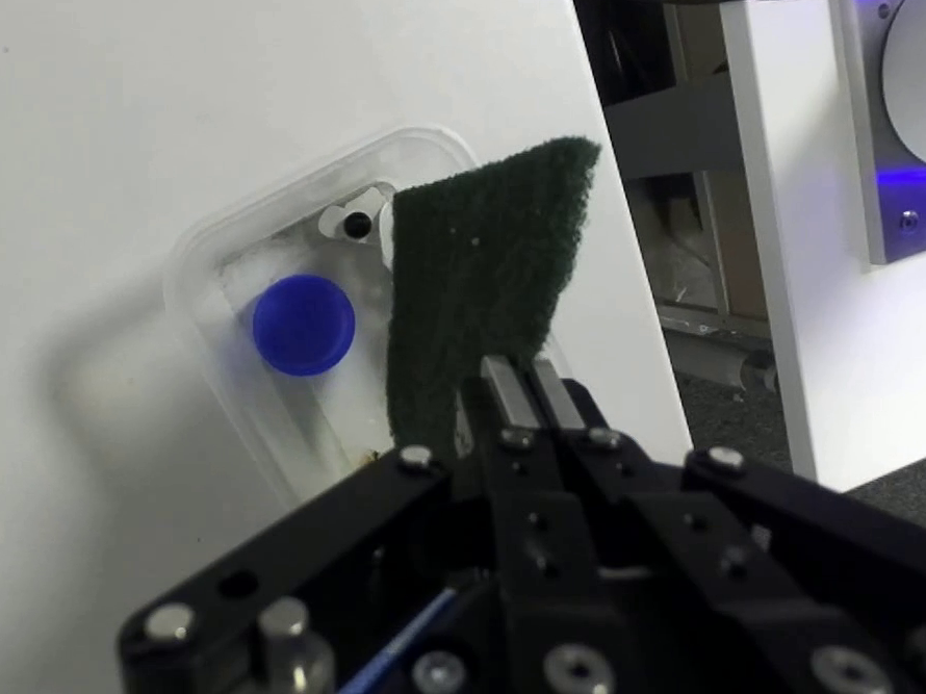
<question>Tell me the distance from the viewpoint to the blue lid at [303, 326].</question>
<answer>287 mm.</answer>
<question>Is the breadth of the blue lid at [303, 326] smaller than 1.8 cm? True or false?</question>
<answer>False.</answer>
